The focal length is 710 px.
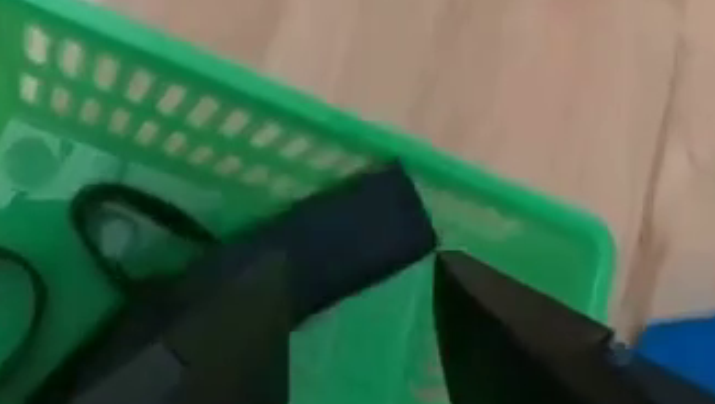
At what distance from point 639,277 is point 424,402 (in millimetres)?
96

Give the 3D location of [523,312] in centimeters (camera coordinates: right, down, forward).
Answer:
(1.9, 1.3, 8.5)

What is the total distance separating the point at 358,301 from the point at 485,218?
0.048 meters

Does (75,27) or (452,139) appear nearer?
(75,27)

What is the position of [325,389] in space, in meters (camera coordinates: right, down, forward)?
(-0.009, 0.050, 0.194)

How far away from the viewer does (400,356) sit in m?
0.204

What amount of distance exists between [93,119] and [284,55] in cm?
6.0

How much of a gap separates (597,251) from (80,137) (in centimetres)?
12.4

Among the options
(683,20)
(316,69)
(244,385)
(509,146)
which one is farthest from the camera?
(683,20)

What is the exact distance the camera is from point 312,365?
193 millimetres

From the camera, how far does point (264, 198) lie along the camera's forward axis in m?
0.185

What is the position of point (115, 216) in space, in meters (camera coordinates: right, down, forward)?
(-0.060, 0.003, 0.171)

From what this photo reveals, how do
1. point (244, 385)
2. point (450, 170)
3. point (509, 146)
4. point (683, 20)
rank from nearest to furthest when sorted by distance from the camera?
1. point (244, 385)
2. point (450, 170)
3. point (509, 146)
4. point (683, 20)

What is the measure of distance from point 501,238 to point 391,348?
47 mm

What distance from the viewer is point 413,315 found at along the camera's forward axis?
0.206 m

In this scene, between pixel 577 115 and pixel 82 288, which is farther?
pixel 577 115

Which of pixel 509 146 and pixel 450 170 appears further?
pixel 509 146

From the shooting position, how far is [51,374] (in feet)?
0.528

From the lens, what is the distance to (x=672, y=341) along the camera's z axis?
227 mm

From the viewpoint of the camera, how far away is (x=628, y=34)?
0.829 ft

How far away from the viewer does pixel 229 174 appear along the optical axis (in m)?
0.176

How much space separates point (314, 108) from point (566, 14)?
0.137 m

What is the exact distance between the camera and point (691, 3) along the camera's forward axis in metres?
0.267
